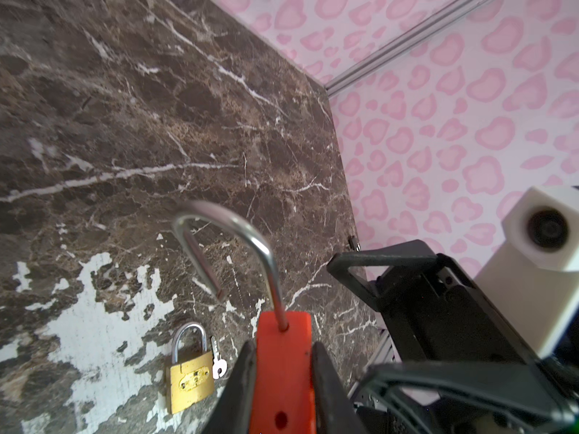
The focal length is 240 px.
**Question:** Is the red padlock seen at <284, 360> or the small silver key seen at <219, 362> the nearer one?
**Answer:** The red padlock

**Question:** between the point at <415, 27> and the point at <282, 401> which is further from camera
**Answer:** The point at <415, 27>

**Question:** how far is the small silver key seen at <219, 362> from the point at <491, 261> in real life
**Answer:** 11.0 inches

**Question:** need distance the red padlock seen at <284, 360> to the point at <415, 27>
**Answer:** 32.0 inches

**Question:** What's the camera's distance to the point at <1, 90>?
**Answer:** 7.2 inches

